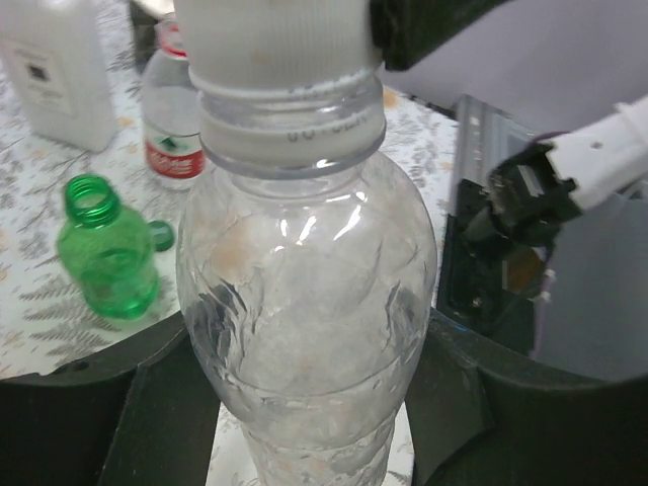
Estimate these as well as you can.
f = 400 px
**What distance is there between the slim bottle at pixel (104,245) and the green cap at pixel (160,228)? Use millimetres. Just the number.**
141

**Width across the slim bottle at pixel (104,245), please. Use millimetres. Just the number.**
58

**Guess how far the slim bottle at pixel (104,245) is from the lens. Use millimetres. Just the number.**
246

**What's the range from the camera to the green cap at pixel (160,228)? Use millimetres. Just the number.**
385

